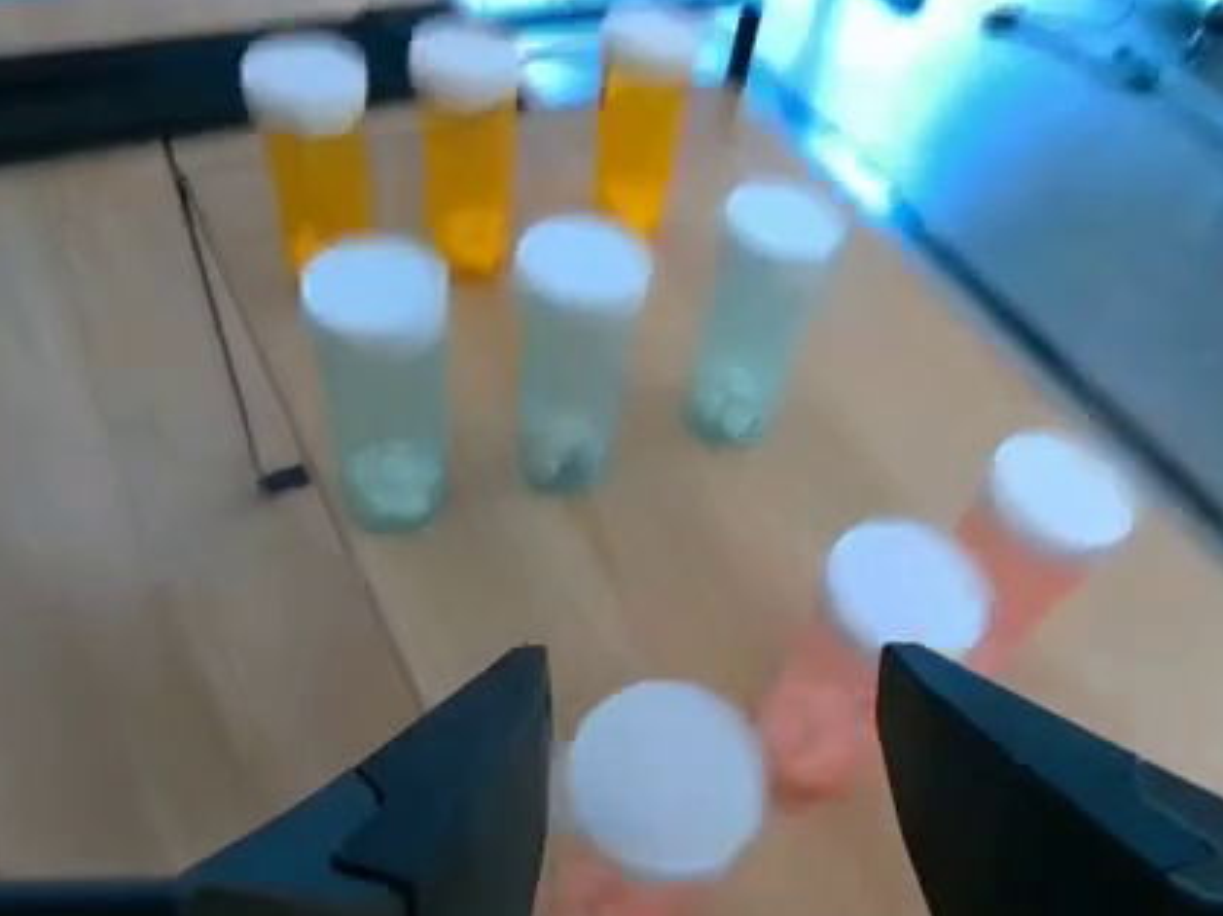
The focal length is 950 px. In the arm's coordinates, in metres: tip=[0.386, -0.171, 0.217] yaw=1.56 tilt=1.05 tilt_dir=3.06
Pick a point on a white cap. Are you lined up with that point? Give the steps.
White cap: at (664, 765)
Going straight down, the gripper lands at: (699, 759)
Offset right in the image ≈ -0.004 m
Offset up in the image ≈ -0.001 m
Image right, in the arm's axes = (cos(yaw), sin(yaw)) = (cos(1.56), sin(1.56)) = (0.011, 1.000)
Image up, in the arm's axes = (-sin(yaw), cos(yaw)) = (-1.000, 0.011)
Move = offset right * image right + offset up * image up = -0.004 * (0.011, 1.000) + (-0.001) * (-1.000, 0.011) = (0.001, -0.004) m
Goal = tip + move = (0.386, -0.171) + (0.001, -0.004) = (0.387, -0.175) m
Distance to move = sqrt(0.001^2 + (-0.004)^2) = 0.004 m
Lined up (within 0.02 m)? 0.004 < 0.02, so yes
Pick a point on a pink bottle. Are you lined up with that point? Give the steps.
Pink bottle: at (903, 581)
Going straight down, the gripper lands at: (699, 759)
Offset right in the image ≈ 0.034 m
Offset up in the image ≈ 0.031 m
Image right, in the arm's axes = (cos(yaw), sin(yaw)) = (cos(1.56), sin(1.56)) = (0.011, 1.000)
Image up, in the arm's axes = (-sin(yaw), cos(yaw)) = (-1.000, 0.011)
Move = offset right * image right + offset up * image up = 0.034 * (0.011, 1.000) + 0.031 * (-1.000, 0.011) = (-0.031, 0.034) m
Goal = tip + move = (0.386, -0.171) + (-0.031, 0.034) = (0.355, -0.137) m
Distance to move = sqrt((-0.031)^2 + 0.034^2) = 0.046 m
Lined up (within 0.02 m)? 0.046 >= 0.02, so no
